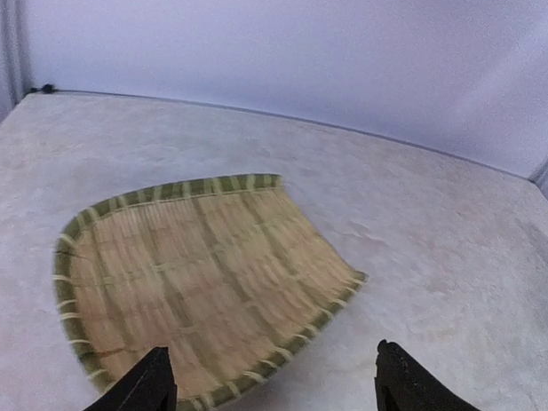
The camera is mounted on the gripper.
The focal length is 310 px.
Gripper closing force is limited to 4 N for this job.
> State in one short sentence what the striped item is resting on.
The striped item is resting on a pale mottled surface.
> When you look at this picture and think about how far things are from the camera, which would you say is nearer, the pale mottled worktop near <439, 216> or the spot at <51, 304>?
spot at <51, 304>
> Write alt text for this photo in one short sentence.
A tan striped piece with a green edge lies on a pale mottled surface in front of a robot gripper.
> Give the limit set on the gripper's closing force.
4 N
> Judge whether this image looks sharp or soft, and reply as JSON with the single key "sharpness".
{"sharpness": "soft"}
